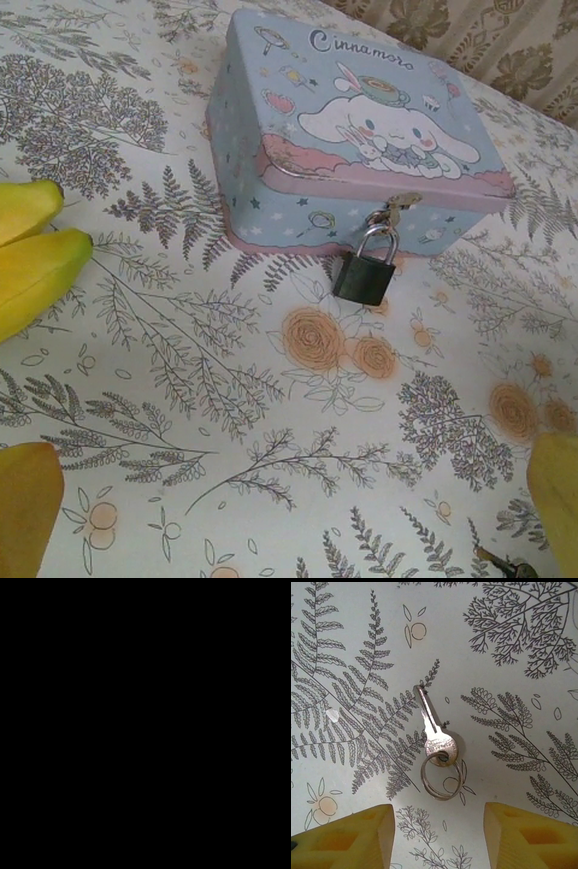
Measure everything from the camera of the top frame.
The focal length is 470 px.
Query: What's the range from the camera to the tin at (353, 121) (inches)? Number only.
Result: 10.5
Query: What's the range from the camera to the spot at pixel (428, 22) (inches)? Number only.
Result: 19.7
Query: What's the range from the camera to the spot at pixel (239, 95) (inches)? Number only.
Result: 10.3
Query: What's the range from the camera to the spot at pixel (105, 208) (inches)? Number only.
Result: 10.3
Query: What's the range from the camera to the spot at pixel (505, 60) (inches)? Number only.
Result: 20.7
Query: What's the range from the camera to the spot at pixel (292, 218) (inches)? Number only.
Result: 10.4
